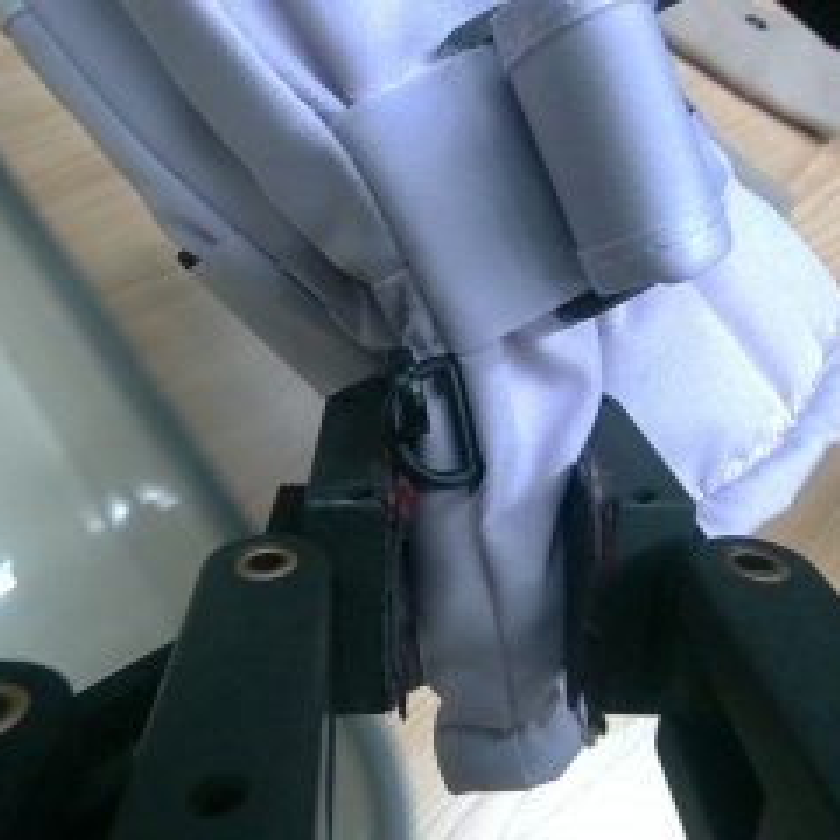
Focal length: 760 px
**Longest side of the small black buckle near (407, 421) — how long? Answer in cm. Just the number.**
1.5

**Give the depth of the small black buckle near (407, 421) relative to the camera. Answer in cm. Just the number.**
8.6

